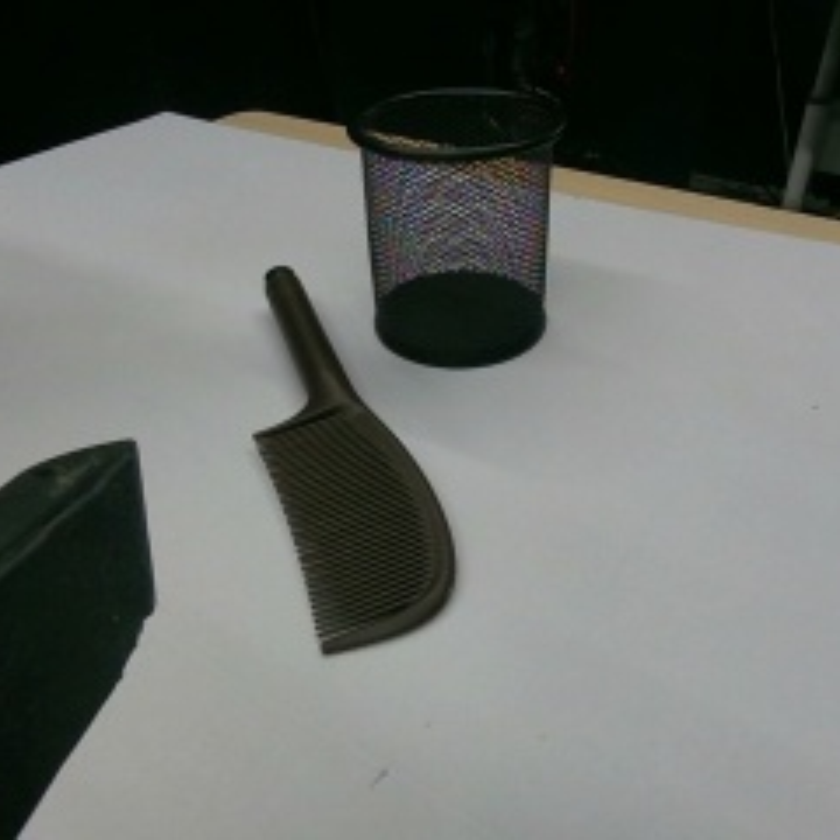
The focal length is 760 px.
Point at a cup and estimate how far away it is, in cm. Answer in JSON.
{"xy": [488, 201], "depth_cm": 29.5}
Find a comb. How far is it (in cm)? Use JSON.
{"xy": [369, 530], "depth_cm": 25.8}
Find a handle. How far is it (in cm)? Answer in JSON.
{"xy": [327, 386], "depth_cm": 31.1}
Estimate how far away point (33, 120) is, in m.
1.309
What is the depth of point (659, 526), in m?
0.262
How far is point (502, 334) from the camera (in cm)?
33.7
